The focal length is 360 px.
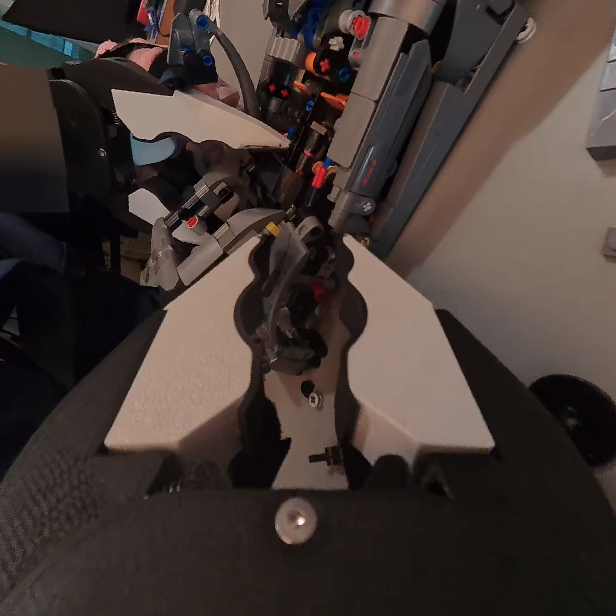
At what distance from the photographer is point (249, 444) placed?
0.728 feet

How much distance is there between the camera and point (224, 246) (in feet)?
0.52

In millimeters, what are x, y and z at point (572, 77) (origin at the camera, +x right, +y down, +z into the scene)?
(85, -75, 110)

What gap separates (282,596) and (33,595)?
29 mm

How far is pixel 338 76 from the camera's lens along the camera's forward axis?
5.39 inches

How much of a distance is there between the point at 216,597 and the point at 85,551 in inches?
0.72

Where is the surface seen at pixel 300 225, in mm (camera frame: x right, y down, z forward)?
(-3, -37, 152)

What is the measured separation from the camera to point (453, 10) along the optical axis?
11.4 centimetres

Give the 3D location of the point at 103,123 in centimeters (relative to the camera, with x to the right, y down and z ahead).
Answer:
(-11.9, -10.8, 19.5)

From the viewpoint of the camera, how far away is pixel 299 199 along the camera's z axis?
0.17 m

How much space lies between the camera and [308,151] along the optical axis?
159mm

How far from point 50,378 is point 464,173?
38.6 centimetres

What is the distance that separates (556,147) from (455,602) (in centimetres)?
12.7

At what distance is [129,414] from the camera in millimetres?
69

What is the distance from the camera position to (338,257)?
124 millimetres

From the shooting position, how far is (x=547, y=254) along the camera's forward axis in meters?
0.11
